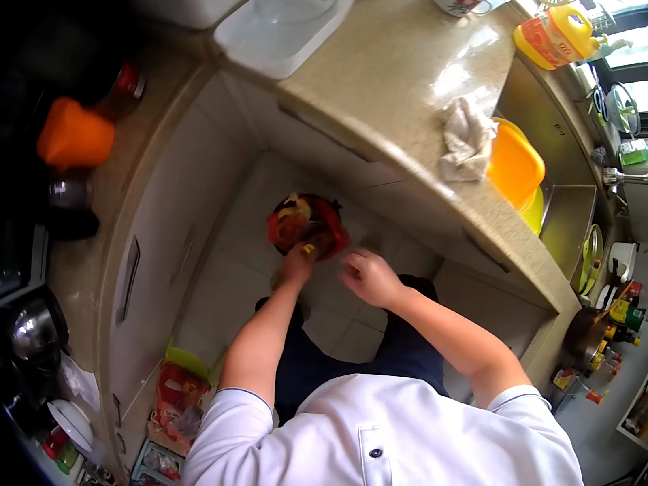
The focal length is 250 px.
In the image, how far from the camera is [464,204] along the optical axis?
0.347 m

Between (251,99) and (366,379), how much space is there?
0.682m

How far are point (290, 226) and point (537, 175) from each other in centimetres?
73.1

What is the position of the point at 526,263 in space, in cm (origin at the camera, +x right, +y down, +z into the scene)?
(41.4, 4.5, 38.7)

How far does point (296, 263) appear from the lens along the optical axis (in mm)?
600

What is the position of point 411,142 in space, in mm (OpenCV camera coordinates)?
(125, -147, 327)

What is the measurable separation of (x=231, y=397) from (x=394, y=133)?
43.2 centimetres

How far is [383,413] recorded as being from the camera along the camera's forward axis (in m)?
0.244

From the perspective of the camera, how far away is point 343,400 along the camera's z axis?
11.22 inches

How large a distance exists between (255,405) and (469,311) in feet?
2.695

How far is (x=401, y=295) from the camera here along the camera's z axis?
40.3 centimetres

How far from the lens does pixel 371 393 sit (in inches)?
11.58

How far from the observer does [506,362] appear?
0.859ft

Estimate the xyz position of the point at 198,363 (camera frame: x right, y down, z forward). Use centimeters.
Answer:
(-51.9, 48.4, 82.8)

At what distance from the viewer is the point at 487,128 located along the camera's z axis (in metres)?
0.292

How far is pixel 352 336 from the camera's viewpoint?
3.628ft
